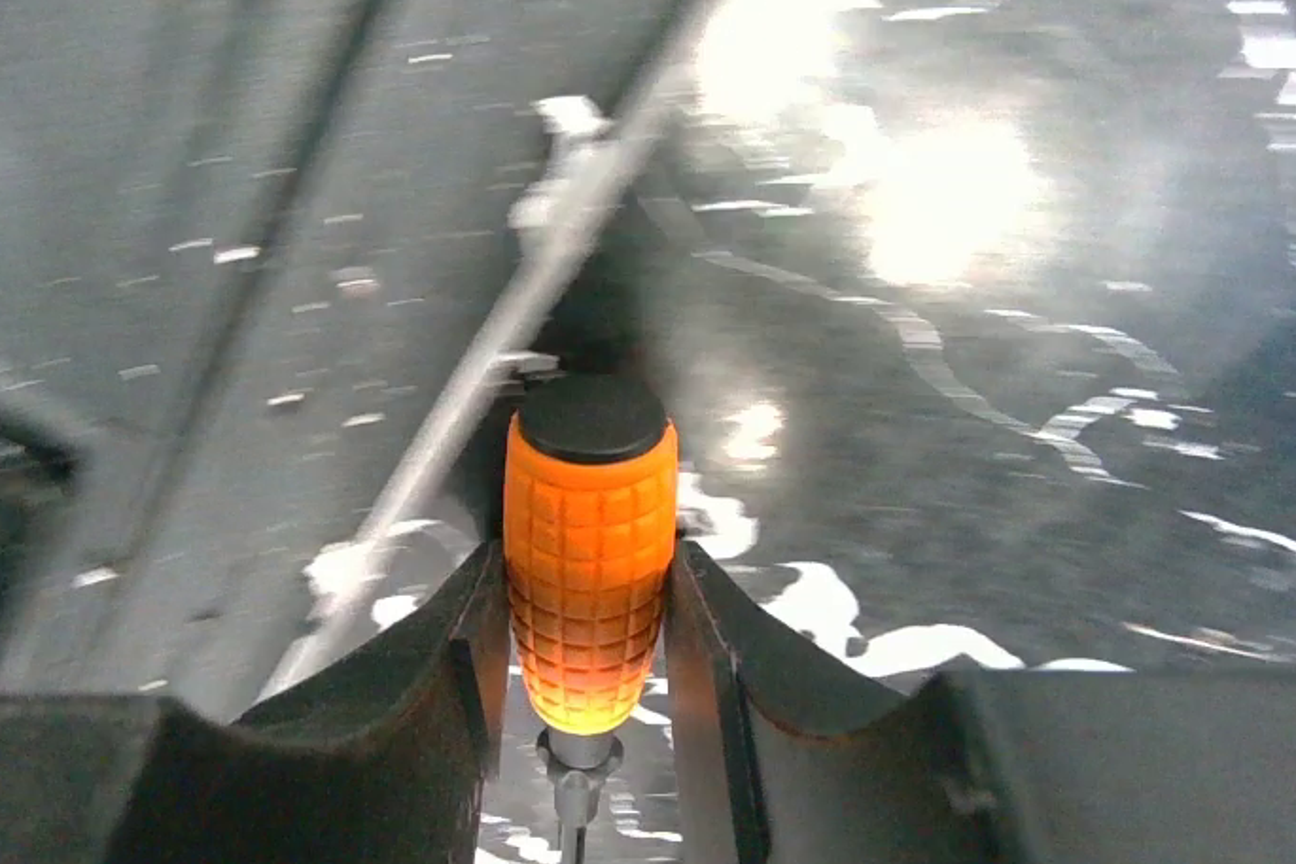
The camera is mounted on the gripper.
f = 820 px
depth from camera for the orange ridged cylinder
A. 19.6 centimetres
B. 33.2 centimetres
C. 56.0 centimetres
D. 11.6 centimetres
D. 11.6 centimetres
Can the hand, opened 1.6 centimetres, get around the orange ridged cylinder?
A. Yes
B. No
B. No
